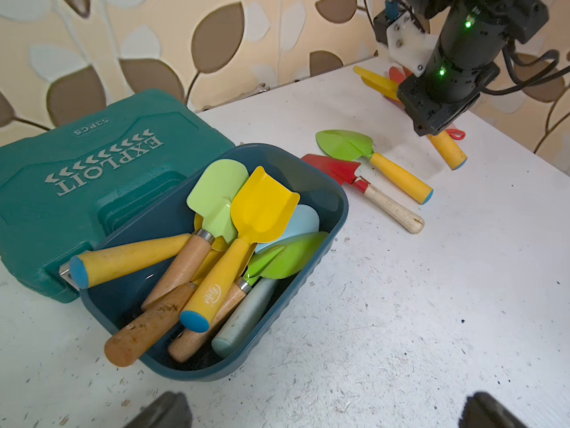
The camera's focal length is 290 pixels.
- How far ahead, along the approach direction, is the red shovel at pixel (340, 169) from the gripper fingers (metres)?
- 0.353 metres
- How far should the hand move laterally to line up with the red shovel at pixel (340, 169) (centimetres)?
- right: 2.0 centimetres
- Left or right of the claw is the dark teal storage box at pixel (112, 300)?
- left
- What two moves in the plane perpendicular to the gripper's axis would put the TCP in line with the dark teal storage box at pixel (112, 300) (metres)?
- left: 0.194 metres, down: 0.075 metres
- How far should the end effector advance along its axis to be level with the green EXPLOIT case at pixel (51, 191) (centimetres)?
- 22.5 centimetres
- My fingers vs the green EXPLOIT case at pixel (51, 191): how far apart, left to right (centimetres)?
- left: 28.2 centimetres
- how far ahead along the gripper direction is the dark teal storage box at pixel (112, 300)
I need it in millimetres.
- 151 millimetres
